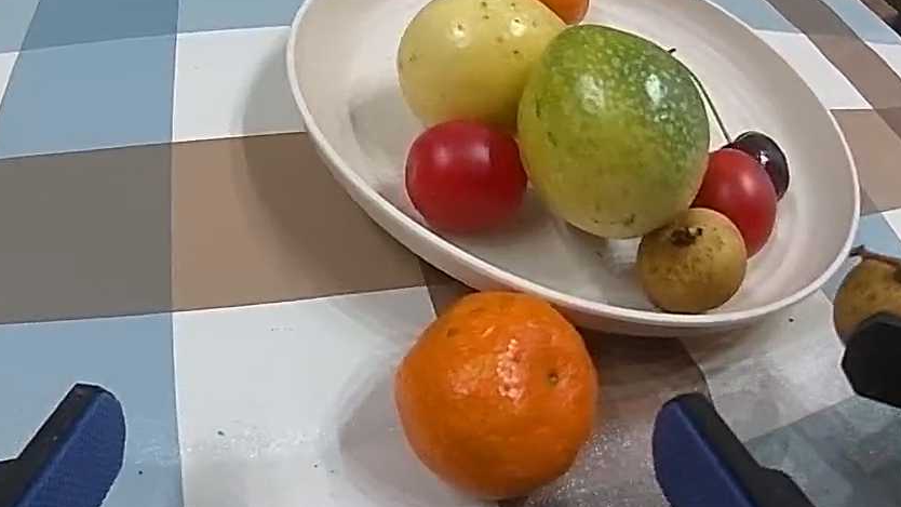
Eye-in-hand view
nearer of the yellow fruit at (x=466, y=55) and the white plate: The yellow fruit
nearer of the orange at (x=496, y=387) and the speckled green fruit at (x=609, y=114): The orange
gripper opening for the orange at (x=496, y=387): 39 mm
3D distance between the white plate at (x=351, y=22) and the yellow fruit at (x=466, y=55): 71 mm
